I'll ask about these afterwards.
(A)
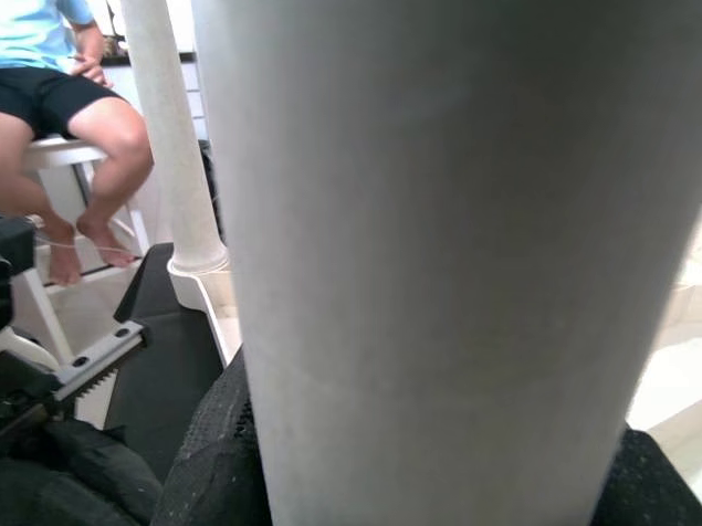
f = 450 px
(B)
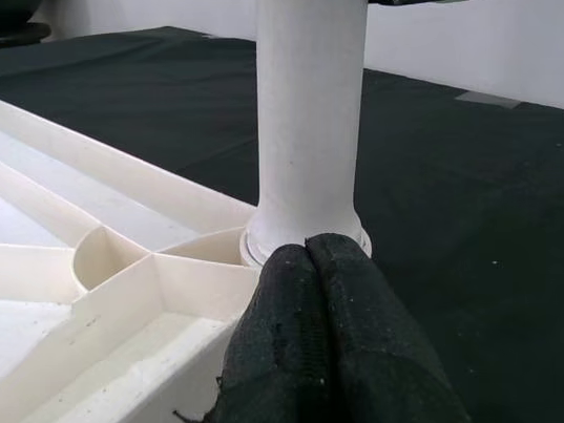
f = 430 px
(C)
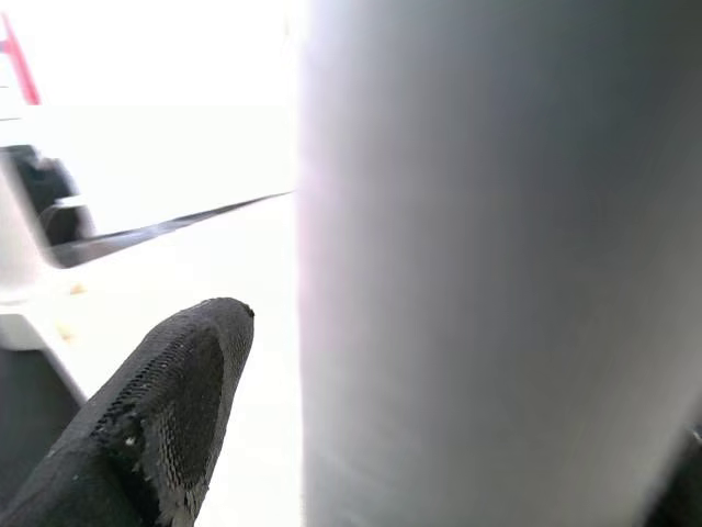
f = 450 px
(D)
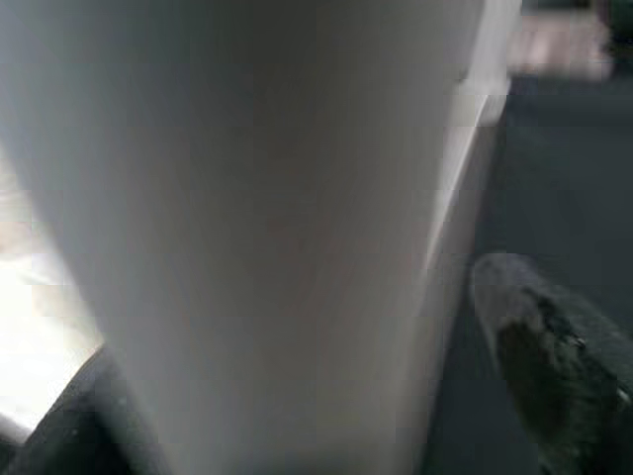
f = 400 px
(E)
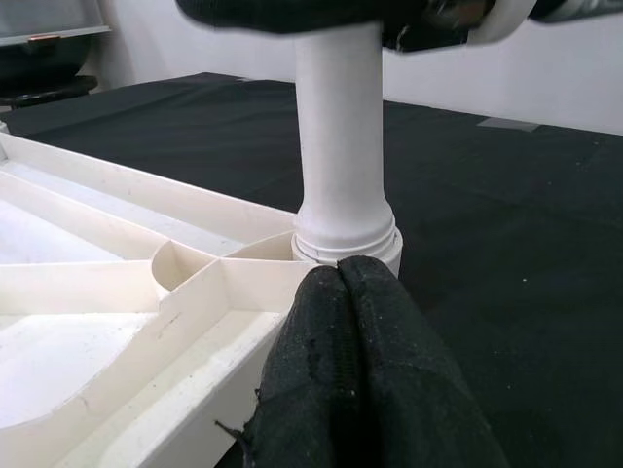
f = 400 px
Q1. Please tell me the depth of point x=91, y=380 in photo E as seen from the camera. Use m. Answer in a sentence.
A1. Measured from the camera, point x=91, y=380 in photo E is 0.142 m away.

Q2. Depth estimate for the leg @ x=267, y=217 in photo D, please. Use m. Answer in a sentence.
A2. Relative to the camera, the leg @ x=267, y=217 in photo D sits at a depth of 0.051 m.

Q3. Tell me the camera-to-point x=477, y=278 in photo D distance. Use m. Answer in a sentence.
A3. The estimated depth of point x=477, y=278 in photo D from the camera is 0.093 m.

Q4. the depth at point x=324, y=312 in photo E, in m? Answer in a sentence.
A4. Measured from the camera, point x=324, y=312 in photo E is 0.071 m away.

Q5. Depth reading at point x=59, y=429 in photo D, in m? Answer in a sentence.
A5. Looking through the camera, point x=59, y=429 in photo D is about 0.062 m away.

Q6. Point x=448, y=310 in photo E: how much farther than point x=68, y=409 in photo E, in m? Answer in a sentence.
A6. Seen from the camera, point x=448, y=310 in photo E lies further off than point x=68, y=409 in photo E by about 0.089 m.

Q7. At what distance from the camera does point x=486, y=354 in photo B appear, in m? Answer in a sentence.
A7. The range from the camera to point x=486, y=354 in photo B is 0.192 m.

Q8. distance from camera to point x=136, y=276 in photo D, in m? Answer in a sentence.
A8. Along the camera's viewing axis, point x=136, y=276 in photo D is 0.056 m out.

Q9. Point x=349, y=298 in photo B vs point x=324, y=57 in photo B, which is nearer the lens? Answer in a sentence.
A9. Between point x=349, y=298 in photo B and point x=324, y=57 in photo B, the lens is nearest to point x=349, y=298 in photo B.

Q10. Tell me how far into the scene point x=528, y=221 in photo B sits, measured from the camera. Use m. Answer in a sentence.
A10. The z-distance from the camera to point x=528, y=221 in photo B is 0.286 m.

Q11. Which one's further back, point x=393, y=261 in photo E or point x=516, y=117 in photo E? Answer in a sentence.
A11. Checking point x=393, y=261 in photo E against point x=516, y=117 in photo E, the farther from the camera turns out to be point x=516, y=117 in photo E.

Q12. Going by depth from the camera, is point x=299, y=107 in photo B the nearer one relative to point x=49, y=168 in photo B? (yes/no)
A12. Yes

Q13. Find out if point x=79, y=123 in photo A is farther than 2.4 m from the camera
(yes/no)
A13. No

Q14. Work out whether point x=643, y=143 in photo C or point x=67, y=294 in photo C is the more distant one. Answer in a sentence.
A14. Of the pair point x=643, y=143 in photo C and point x=67, y=294 in photo C, the one farther out is point x=67, y=294 in photo C.

